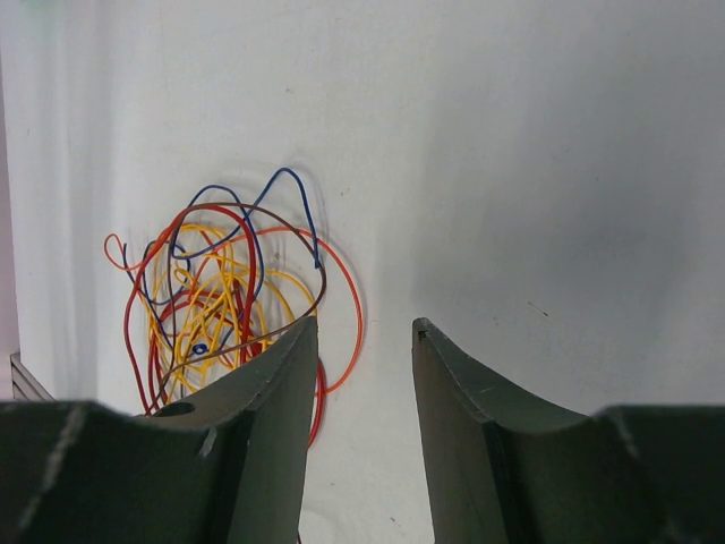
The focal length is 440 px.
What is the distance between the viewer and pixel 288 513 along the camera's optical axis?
0.095 m

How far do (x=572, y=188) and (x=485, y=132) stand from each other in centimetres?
3.8

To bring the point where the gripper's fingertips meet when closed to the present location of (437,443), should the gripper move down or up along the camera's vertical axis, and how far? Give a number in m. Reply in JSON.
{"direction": "down", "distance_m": 0.019}

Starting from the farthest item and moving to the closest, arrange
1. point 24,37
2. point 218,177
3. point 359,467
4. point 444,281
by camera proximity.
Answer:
point 24,37, point 218,177, point 359,467, point 444,281

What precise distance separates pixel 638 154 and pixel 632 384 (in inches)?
2.82

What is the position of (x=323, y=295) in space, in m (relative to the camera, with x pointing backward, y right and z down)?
(-0.226, -0.022, 0.010)

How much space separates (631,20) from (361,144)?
10.9 cm

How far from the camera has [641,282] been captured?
13.5 centimetres

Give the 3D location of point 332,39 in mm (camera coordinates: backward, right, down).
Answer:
(-206, -17, -111)

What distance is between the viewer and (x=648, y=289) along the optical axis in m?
0.135

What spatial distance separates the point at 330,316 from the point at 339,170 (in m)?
0.072

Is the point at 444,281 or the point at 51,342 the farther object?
the point at 51,342

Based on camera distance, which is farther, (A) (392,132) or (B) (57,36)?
(B) (57,36)

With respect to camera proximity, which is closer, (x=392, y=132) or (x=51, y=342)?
(x=392, y=132)

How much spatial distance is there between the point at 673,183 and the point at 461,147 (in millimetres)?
71

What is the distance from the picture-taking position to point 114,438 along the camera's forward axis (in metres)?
0.037

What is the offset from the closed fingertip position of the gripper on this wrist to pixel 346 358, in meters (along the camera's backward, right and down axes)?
(-0.070, -0.009, 0.025)

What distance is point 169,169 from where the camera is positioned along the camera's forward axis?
31.5 centimetres

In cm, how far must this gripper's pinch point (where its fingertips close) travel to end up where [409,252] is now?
5.2

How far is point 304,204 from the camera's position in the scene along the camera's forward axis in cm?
22.0

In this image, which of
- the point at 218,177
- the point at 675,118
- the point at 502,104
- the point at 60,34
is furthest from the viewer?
the point at 60,34

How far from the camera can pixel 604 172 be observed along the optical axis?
0.139 m

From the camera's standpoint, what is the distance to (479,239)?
0.169m

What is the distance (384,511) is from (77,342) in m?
0.420

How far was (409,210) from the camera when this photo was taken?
0.616 feet

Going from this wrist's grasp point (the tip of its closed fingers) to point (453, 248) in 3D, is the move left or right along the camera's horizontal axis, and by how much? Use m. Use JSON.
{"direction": "right", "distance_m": 0.035}

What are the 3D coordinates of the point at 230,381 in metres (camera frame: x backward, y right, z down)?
(-0.090, -0.028, 0.022)
